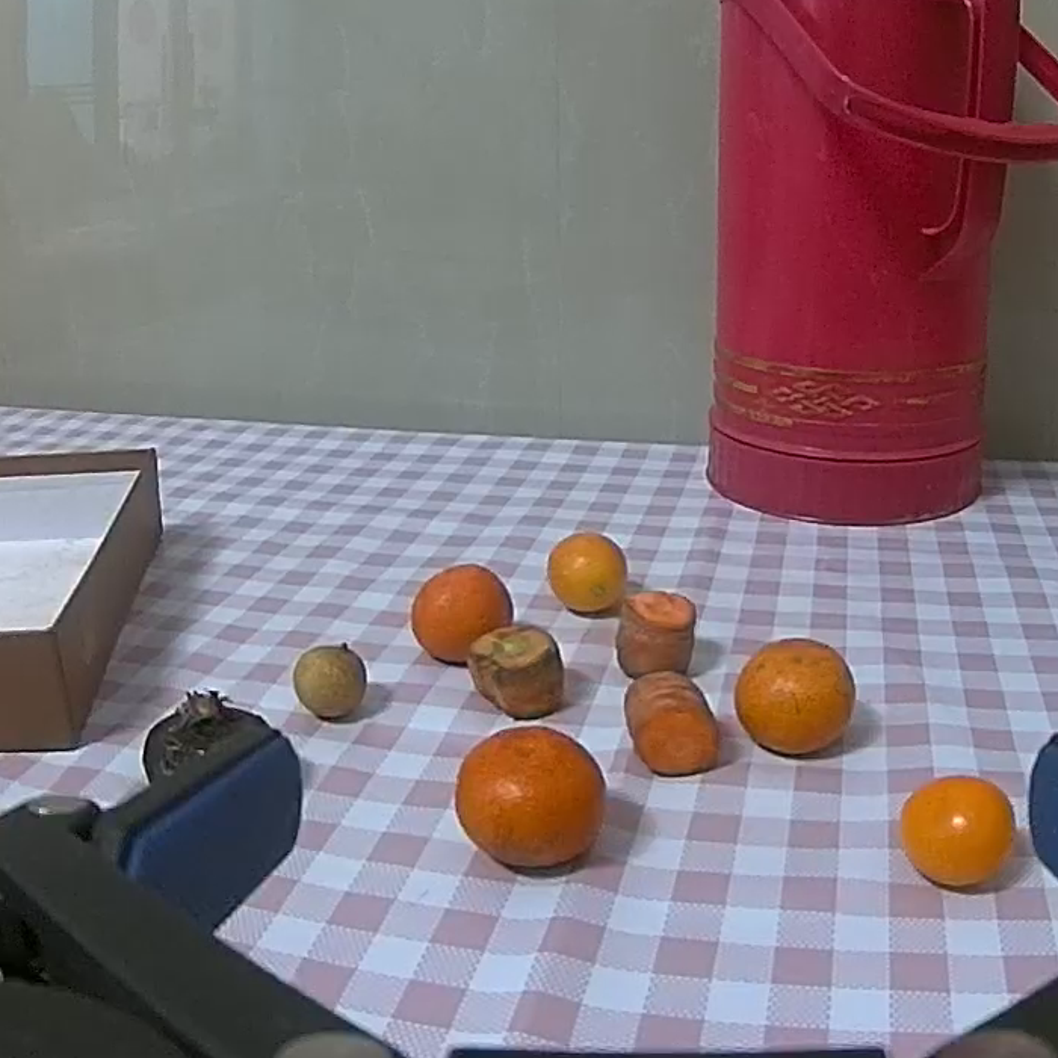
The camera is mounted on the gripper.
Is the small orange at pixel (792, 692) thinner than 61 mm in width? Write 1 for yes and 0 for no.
1
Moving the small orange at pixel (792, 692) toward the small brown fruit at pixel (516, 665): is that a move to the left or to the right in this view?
Left
